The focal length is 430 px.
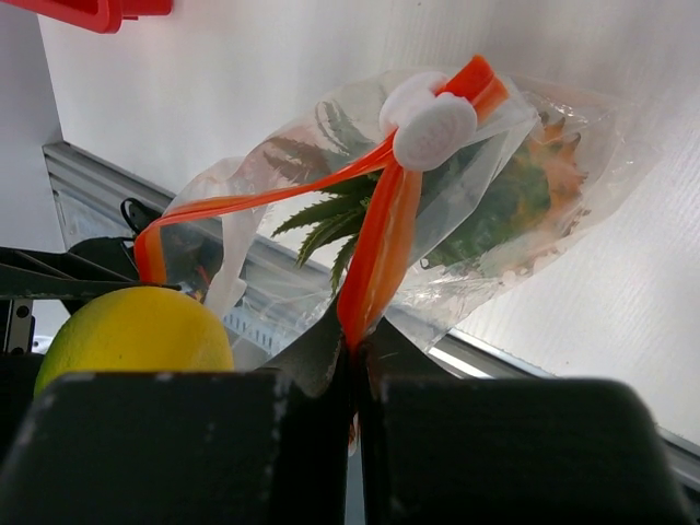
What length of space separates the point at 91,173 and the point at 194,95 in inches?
10.22

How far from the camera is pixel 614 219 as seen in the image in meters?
0.29

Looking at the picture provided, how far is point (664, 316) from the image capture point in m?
0.29

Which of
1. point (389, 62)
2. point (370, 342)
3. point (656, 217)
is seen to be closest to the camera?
point (370, 342)

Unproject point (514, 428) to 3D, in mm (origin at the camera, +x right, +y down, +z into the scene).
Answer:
(14, 14, 35)

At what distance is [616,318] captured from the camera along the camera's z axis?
1.012 feet

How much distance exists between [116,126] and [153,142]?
0.07 meters

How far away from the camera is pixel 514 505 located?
32 mm

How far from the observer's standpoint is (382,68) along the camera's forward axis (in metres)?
0.33

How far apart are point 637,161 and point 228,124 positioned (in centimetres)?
34.9

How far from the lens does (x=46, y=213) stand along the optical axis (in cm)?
70.4

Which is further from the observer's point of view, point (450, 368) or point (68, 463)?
point (450, 368)

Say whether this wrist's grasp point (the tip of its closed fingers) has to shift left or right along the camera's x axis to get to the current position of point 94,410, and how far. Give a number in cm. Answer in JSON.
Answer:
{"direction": "left", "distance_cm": 2.0}

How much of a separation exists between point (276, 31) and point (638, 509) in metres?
0.41

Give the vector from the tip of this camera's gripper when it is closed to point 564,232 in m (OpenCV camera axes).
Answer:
(0.150, -0.031, 0.146)

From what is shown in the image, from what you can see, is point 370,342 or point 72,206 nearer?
point 370,342

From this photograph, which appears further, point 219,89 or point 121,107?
point 121,107

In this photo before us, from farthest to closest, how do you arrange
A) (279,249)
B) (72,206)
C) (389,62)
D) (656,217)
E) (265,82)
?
(72,206) → (279,249) → (265,82) → (389,62) → (656,217)

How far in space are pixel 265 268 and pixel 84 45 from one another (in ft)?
1.08

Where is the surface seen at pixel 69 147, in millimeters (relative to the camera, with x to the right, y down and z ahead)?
(-403, -154, 651)

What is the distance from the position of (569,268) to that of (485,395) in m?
0.31

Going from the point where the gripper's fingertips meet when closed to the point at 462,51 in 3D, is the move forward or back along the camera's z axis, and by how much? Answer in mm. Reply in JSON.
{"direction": "forward", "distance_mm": 150}

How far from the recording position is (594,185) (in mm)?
280

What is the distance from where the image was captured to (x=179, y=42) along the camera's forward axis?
434 millimetres

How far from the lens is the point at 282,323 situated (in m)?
0.49

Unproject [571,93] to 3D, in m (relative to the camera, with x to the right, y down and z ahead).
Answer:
(0.141, -0.099, 0.273)

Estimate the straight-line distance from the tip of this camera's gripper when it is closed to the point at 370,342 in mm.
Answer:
39
